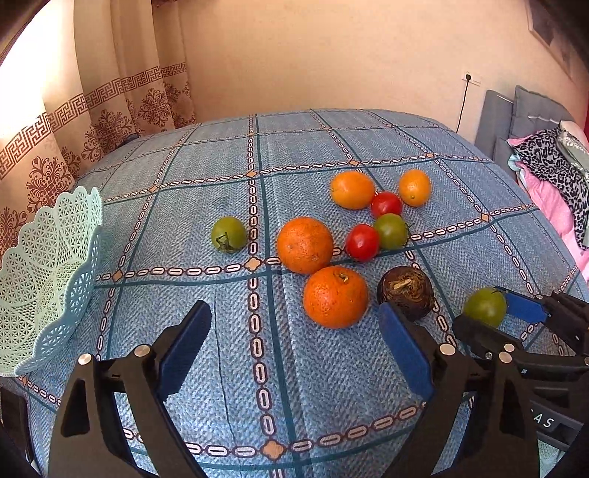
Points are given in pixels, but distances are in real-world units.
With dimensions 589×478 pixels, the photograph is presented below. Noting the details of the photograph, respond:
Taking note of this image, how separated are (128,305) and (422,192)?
28.0 centimetres

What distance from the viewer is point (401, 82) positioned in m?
0.88

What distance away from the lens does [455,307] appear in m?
0.14

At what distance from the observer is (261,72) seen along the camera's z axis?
32.96 inches

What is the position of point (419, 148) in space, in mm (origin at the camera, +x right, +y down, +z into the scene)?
(194, -140, 296)

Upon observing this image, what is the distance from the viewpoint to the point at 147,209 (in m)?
0.22

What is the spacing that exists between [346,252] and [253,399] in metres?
0.13

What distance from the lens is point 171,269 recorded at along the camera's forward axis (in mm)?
165

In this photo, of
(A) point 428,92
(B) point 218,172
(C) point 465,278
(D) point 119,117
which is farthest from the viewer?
(A) point 428,92

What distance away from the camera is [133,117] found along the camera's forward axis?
474mm

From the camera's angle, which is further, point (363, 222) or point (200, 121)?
point (200, 121)

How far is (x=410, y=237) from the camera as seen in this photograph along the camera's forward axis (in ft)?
0.61

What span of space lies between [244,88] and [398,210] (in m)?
1.02

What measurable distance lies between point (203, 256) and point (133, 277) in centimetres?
6.7

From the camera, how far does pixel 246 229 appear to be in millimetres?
198

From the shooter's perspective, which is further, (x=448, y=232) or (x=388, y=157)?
(x=388, y=157)

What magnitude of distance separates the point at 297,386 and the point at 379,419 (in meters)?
0.05

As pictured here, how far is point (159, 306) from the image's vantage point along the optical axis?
142 mm

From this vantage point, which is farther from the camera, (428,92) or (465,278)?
(428,92)

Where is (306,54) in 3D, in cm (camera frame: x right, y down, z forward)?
(5.7, -83.8, 79.0)

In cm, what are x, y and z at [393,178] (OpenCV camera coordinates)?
(11.9, -7.3, 25.0)

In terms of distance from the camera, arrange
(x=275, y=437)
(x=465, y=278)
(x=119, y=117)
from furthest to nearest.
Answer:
(x=119, y=117) > (x=465, y=278) > (x=275, y=437)

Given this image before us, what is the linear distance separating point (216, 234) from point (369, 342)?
5.17 inches
